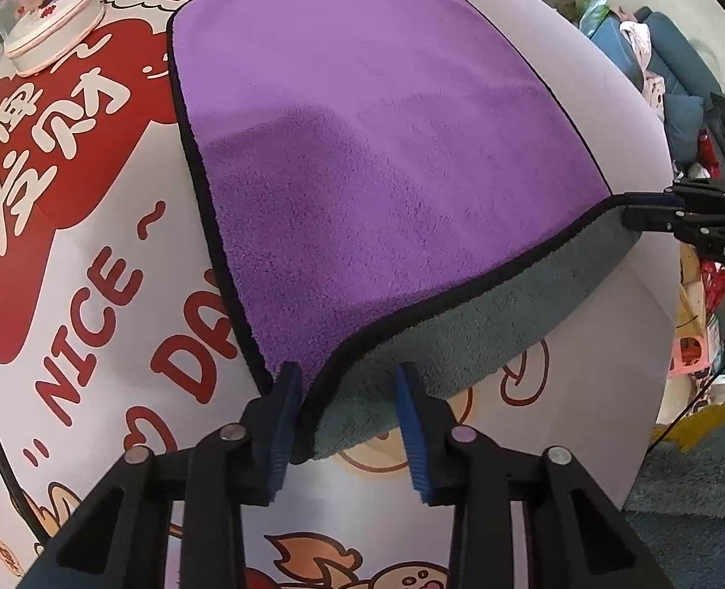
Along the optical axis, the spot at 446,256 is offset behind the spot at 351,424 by 3.7 centimetres.
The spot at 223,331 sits 13.1 centimetres from the camera.
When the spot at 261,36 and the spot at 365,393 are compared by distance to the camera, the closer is the spot at 365,393.
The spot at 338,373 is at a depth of 11.4 centimetres.
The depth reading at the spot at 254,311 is 13.1 centimetres.
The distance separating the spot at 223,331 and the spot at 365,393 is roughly 6.6 centimetres.
